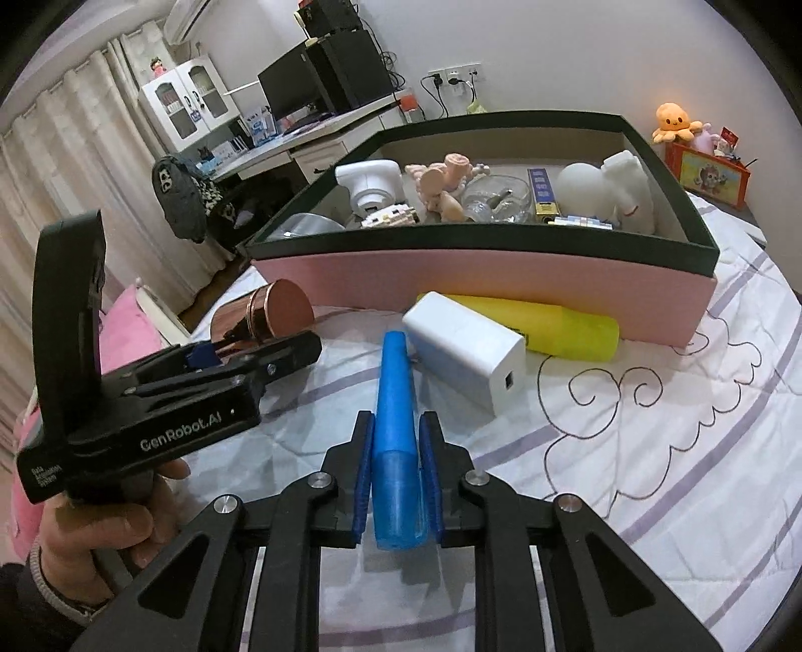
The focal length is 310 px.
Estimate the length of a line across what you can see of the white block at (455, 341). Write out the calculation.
Real size ≈ 5.8 cm
Edge pixels: (408, 311), (522, 384)
Apparent size = √((522 - 408)² + (384 - 311)²) = 135 px
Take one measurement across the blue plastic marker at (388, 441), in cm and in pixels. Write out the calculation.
Real size ≈ 1.4 cm
Edge pixels: (372, 443), (415, 438)
Apparent size = √((415 - 372)² + (443 - 438)²) = 43 px
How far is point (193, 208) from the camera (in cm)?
131.3
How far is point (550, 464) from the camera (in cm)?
10.5
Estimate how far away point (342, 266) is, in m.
0.170
